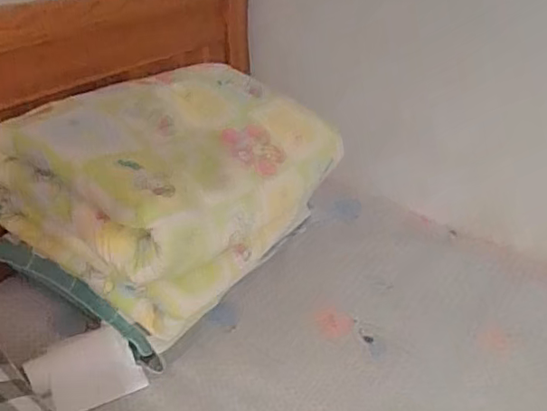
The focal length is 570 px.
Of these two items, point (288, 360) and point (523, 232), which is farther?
point (523, 232)

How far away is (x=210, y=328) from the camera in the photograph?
3.737 ft

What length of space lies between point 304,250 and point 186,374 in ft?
1.74

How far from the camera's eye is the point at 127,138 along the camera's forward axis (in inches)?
39.65

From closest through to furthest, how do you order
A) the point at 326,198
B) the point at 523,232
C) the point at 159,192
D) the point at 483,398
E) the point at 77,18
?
the point at 159,192, the point at 483,398, the point at 77,18, the point at 326,198, the point at 523,232

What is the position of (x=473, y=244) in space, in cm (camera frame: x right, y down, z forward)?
(62.9, 13.1, 193.4)

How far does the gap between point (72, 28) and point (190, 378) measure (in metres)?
0.81

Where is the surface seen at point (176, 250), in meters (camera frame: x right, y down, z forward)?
(-0.157, 0.072, 0.896)

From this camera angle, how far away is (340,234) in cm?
151.1

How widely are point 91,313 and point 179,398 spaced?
23.2 cm

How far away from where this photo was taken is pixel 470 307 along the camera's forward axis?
1345 millimetres

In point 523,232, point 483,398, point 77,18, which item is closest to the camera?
point 483,398

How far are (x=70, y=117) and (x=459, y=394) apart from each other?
900mm

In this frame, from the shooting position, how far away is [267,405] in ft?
3.19

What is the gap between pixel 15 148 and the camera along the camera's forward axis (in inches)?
37.96

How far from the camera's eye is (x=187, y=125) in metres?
1.17

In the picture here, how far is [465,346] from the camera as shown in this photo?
123.9cm

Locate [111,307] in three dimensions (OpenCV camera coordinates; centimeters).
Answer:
(-29.5, 18.4, 99.5)

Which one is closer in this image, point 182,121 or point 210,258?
point 210,258

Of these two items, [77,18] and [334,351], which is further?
[77,18]

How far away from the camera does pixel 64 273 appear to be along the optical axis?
1.04m

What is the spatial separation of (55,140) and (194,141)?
28.8 centimetres

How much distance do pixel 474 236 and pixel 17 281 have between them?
56.61 inches
